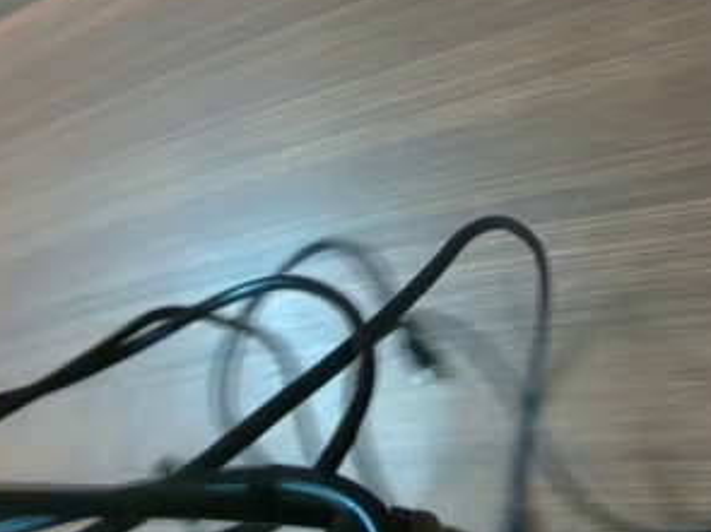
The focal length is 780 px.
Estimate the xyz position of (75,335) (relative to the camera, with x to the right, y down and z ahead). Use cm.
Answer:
(-17.0, 4.3, 48.6)

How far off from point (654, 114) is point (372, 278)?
14.7cm

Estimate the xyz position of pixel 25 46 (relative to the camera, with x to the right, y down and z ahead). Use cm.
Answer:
(-23.2, -15.5, 55.9)

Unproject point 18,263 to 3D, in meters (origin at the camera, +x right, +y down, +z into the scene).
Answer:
(-0.223, -0.002, 0.527)

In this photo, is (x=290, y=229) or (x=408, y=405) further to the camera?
(x=290, y=229)

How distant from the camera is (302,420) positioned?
1.271ft

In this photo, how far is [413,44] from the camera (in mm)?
383

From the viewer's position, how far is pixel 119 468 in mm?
450

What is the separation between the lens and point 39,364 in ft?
1.64

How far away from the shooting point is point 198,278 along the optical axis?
43.8 cm

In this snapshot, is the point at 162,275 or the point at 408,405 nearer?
the point at 408,405

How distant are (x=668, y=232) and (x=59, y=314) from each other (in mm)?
367

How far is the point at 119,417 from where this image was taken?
45.5cm

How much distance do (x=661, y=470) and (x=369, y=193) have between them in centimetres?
18.2

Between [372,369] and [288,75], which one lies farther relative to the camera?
[288,75]

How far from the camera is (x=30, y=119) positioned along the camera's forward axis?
543 millimetres

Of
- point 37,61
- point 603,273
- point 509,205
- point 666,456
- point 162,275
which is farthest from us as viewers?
point 37,61

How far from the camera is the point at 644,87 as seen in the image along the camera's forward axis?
12.52 inches

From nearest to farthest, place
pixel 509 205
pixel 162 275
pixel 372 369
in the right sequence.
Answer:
pixel 509 205 < pixel 372 369 < pixel 162 275

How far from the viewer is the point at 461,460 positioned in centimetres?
33.9

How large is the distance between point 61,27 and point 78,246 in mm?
159

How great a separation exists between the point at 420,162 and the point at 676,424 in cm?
16.3

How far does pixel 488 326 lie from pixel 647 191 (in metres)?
0.09
